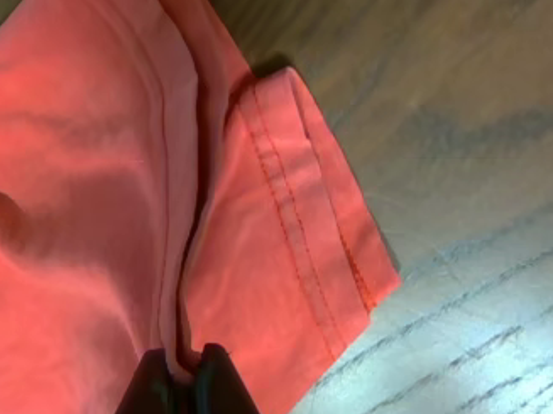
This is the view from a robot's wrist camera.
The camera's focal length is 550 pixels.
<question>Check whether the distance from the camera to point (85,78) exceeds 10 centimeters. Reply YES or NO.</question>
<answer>YES.</answer>
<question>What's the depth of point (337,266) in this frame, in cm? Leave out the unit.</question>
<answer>20.1</answer>
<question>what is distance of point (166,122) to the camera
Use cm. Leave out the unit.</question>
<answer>19.1</answer>
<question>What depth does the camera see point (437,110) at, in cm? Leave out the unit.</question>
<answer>19.1</answer>
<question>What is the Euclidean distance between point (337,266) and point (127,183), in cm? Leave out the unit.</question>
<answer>8.2</answer>
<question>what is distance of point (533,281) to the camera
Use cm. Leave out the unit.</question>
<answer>20.1</answer>
